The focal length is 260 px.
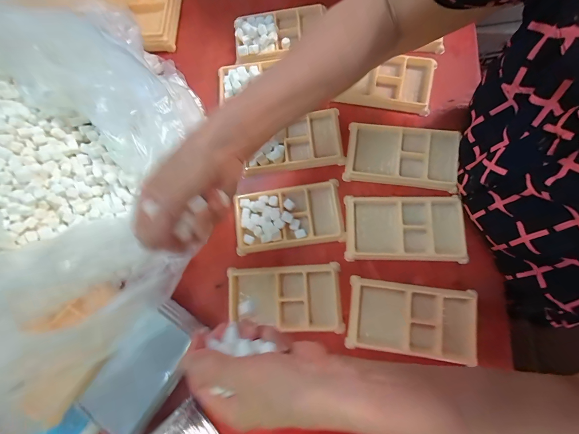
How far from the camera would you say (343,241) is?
0.325 m

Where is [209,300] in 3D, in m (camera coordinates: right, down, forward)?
(-0.102, 0.105, 0.331)

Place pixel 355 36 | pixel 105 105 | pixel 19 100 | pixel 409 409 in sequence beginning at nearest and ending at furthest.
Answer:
pixel 409 409 → pixel 355 36 → pixel 105 105 → pixel 19 100

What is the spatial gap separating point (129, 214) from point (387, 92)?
37.3 centimetres

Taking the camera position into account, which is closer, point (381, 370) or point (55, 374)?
point (381, 370)

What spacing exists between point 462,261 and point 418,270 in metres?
0.051

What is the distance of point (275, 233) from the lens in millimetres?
325

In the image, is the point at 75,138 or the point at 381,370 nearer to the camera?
the point at 381,370

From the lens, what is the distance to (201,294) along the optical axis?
0.334m

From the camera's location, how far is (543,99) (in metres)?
0.189

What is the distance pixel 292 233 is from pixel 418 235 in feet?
0.511

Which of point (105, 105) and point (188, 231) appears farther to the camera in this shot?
point (105, 105)

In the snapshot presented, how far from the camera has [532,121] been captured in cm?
19.9

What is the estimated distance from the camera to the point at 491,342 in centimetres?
28.6

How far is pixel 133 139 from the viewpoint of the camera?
11.98 inches

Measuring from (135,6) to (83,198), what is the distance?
325 millimetres

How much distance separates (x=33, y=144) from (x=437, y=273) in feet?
1.823

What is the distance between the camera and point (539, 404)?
0.186 m

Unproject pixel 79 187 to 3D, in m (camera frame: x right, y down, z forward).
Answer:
(-0.278, -0.039, 0.348)

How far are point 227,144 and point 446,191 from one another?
27.0 centimetres

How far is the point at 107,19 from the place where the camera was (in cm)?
34.2

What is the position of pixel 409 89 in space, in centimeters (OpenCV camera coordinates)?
(16.1, -17.1, 35.1)

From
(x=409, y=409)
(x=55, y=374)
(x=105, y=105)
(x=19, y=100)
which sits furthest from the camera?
(x=19, y=100)
